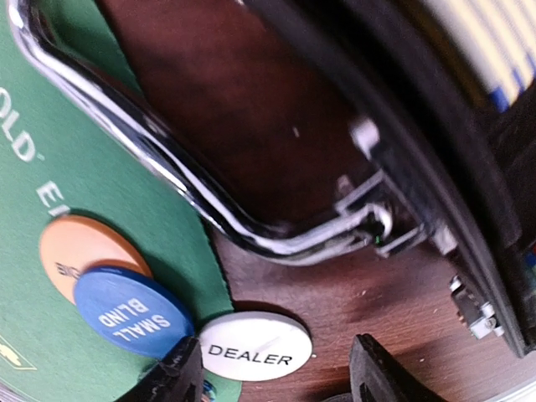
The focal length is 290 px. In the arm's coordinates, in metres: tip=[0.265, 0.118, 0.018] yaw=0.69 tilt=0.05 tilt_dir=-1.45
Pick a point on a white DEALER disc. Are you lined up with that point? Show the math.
White DEALER disc: pixel (248, 345)
Going straight down, the gripper lands at: (276, 351)
Gap right in the image ~ -0.009 m
Gap up in the image ~ 0.006 m
Image right, in the arm's axes = (cos(yaw), sin(yaw)) = (cos(0.69), sin(0.69)) = (0.771, 0.637)
Image up, in the arm's axes = (-sin(yaw), cos(yaw)) = (-0.637, 0.771)
Move = gap right * image right + gap up * image up = -0.009 * (0.771, 0.637) + 0.006 * (-0.637, 0.771) = (-0.011, -0.001) m
Goal = tip + move = (0.265, 0.118) + (-0.011, -0.001) = (0.254, 0.117) m
Length of the move = sqrt((-0.011)**2 + (-0.001)**2) = 0.011 m
Lined up (within 0.02 m)? 0.011 < 0.02, so yes
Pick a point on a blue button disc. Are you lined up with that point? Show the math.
Blue button disc: pixel (131, 310)
Going straight down, the gripper lands at: (276, 351)
Gap right in the image ~ -0.050 m
Gap up in the image ~ 0.018 m
Image right, in the arm's axes = (cos(yaw), sin(yaw)) = (cos(0.69), sin(0.69)) = (0.771, 0.637)
Image up, in the arm's axes = (-sin(yaw), cos(yaw)) = (-0.637, 0.771)
Move = gap right * image right + gap up * image up = -0.050 * (0.771, 0.637) + 0.018 * (-0.637, 0.771) = (-0.050, -0.018) m
Goal = tip + move = (0.265, 0.118) + (-0.050, -0.018) = (0.215, 0.100) m
Length of the move = sqrt((-0.050)**2 + (-0.018)**2) = 0.053 m
Lined up (within 0.02 m)? 0.053 >= 0.02, so no
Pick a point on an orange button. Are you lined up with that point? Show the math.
Orange button: pixel (77, 243)
Going straight down, the gripper lands at: (276, 351)
Gap right in the image ~ -0.065 m
Gap up in the image ~ 0.043 m
Image right, in the arm's axes = (cos(yaw), sin(yaw)) = (cos(0.69), sin(0.69)) = (0.771, 0.637)
Image up, in the arm's axes = (-sin(yaw), cos(yaw)) = (-0.637, 0.771)
Move = gap right * image right + gap up * image up = -0.065 * (0.771, 0.637) + 0.043 * (-0.637, 0.771) = (-0.078, -0.008) m
Goal = tip + move = (0.265, 0.118) + (-0.078, -0.008) = (0.187, 0.110) m
Length of the move = sqrt((-0.078)**2 + (-0.008)**2) = 0.078 m
Lined up (within 0.02 m)? 0.078 >= 0.02, so no
